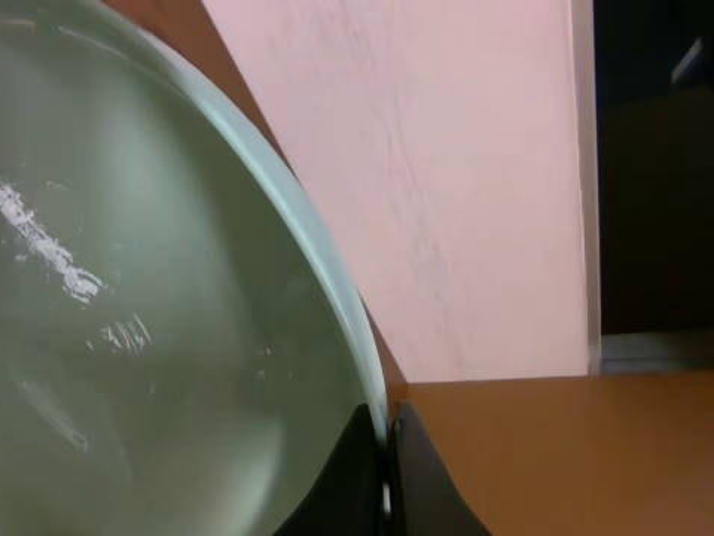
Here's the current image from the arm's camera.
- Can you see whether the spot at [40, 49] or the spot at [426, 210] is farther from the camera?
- the spot at [426, 210]
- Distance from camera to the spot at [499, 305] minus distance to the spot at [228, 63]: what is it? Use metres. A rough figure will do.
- 0.21 m
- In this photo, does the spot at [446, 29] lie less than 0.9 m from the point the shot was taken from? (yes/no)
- yes
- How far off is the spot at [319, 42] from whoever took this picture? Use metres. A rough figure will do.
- 0.50 m
